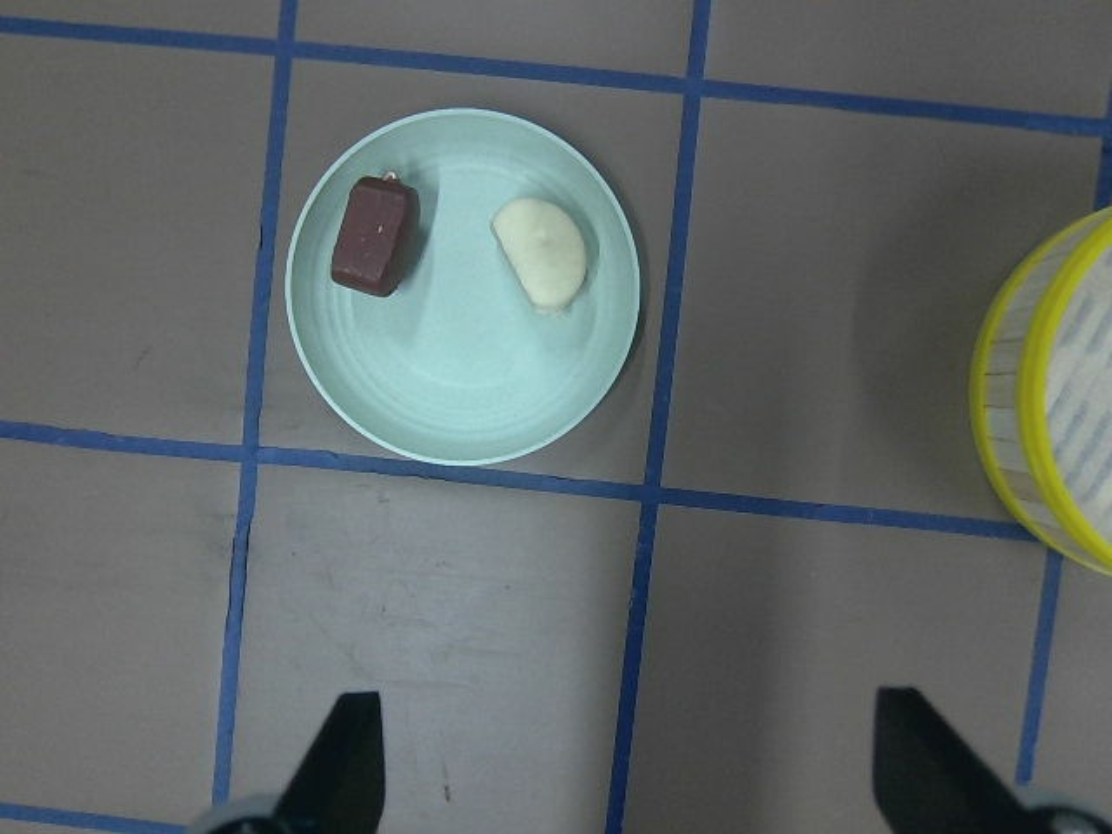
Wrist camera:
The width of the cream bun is 1.6 inches.
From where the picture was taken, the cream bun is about 17.1 inches away.
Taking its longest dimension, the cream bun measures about 2.5 inches.
